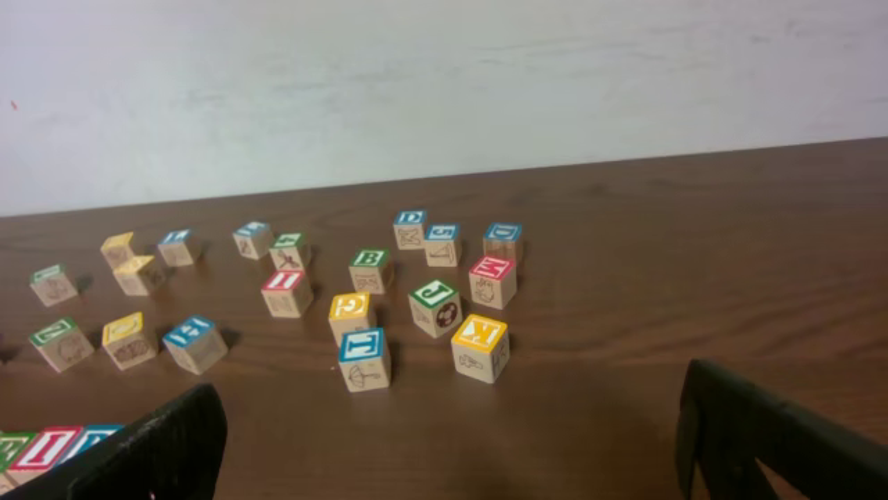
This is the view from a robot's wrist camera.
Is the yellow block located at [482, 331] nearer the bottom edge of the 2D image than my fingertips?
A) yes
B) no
B
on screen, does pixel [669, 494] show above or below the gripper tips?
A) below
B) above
A
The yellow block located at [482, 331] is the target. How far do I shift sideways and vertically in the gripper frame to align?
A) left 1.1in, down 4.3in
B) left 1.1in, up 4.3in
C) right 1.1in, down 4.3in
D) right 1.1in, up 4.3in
C
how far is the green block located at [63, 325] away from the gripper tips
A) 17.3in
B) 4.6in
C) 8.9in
A
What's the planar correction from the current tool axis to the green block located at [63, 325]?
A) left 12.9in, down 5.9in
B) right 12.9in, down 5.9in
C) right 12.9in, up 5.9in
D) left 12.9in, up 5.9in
A
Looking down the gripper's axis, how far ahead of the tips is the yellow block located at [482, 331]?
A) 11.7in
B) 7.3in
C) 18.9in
B
